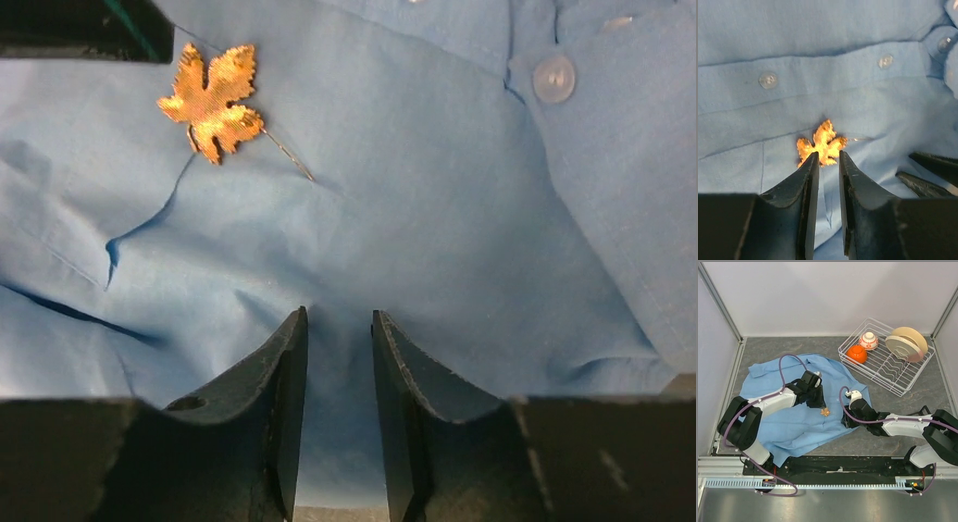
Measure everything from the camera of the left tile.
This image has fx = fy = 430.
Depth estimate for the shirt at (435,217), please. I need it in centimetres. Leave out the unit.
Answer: 13.8
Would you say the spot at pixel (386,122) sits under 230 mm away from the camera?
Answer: Yes.
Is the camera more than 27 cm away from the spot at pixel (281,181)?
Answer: No.
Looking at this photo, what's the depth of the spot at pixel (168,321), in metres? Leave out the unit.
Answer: 0.168
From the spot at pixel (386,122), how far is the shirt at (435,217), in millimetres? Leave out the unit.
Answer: 35
